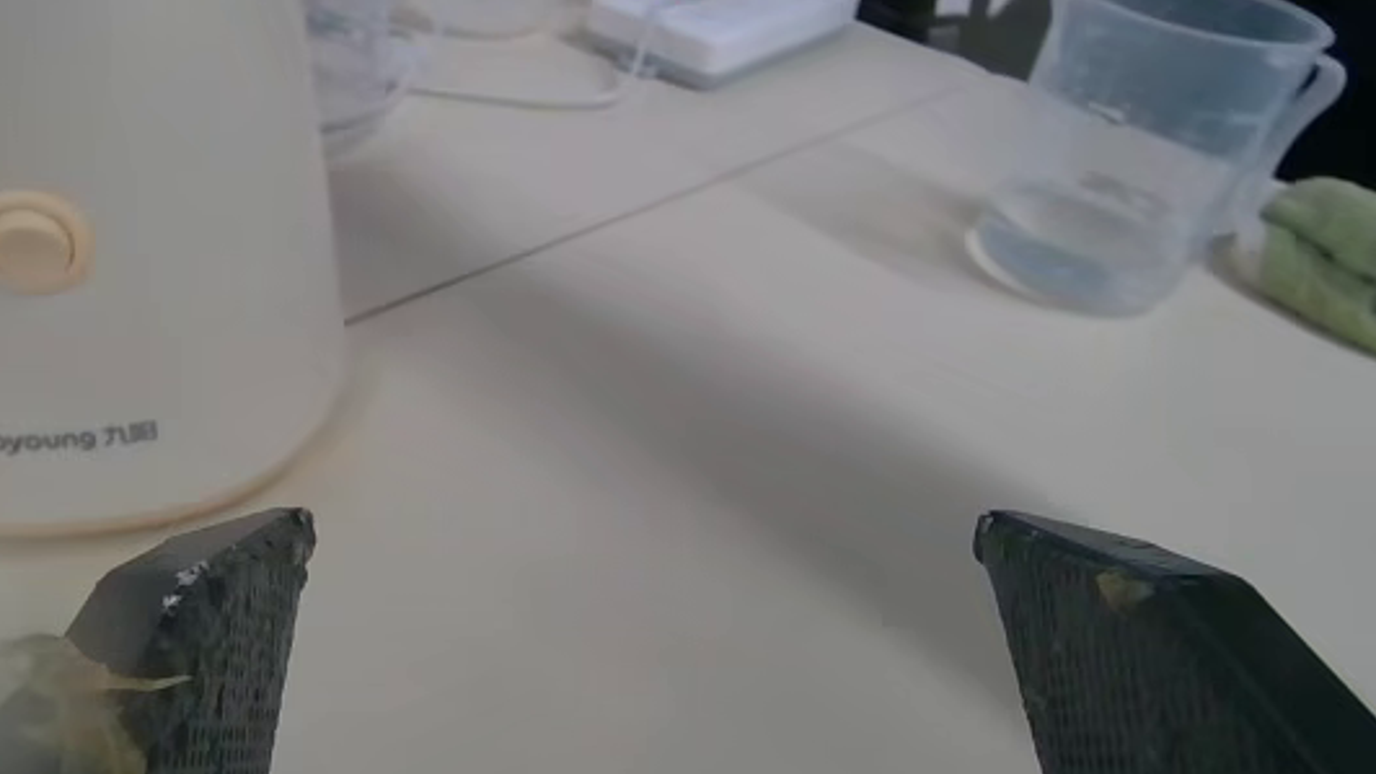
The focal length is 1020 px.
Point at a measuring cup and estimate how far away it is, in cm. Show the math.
Location: (1147, 151)
Opposite edges: (1028, 103), (1249, 183)
Size in the image = √((1249 - 1028)² + (183 - 103)²) = 235 px
Actual size ≈ 8.4 cm
Distance = focal length · actual size / size in the image = 1020 · 8.4 / 235 = 36.5 cm
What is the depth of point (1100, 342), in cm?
39.7
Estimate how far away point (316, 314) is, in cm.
27.0
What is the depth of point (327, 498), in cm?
27.5
